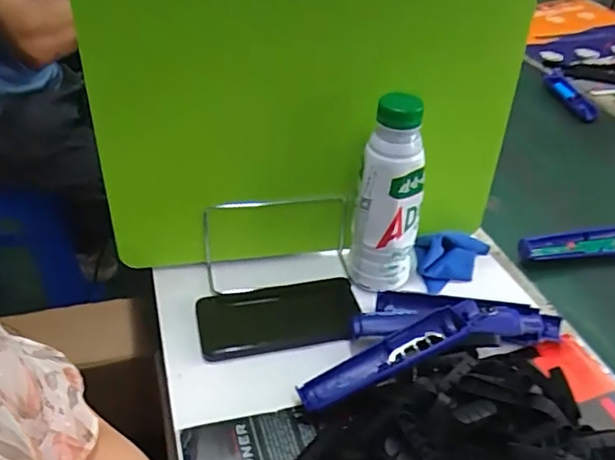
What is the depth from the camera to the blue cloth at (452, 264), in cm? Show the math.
Opposite edges: (414, 251), (489, 251)
Actual span across the line of sight: about 8.0 cm
Span in pixels = 489 - 414 = 75 px
Focal length: about 560 px
Distance from the camera = focal length * actual span / span in pixels = 560 * 8.0 / 75 = 59.7 cm
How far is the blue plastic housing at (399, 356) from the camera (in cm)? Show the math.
Opposite edges: (300, 400), (479, 310)
Actual span across the line of sight: about 17.0 cm
Span in pixels = sqrt((479 - 300)^2 + (400 - 310)^2) = 200 px
Distance from the camera = focal length * actual span / span in pixels = 560 * 17.0 / 200 = 47.6 cm
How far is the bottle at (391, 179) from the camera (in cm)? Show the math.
Opposite edges: (405, 92), (375, 291)
Actual span across the line of sight: about 19.0 cm
Span in pixels = sqrt((405 - 375)^2 + (291 - 92)^2) = 201 px
Distance from the camera = focal length * actual span / span in pixels = 560 * 19.0 / 201 = 52.9 cm
